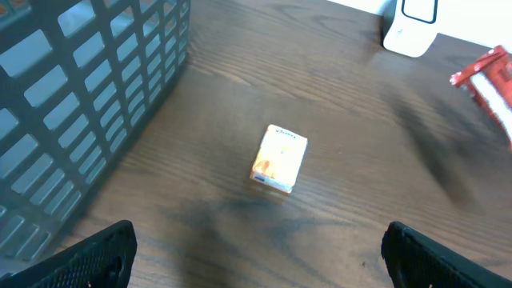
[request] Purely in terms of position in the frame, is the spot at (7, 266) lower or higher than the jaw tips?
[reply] Lower
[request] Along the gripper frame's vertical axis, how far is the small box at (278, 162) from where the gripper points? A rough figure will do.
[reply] Down by 8 centimetres
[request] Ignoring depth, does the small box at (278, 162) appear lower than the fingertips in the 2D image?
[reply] No
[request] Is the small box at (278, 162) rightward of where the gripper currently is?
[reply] Yes
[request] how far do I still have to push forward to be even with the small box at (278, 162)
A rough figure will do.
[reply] 20 centimetres
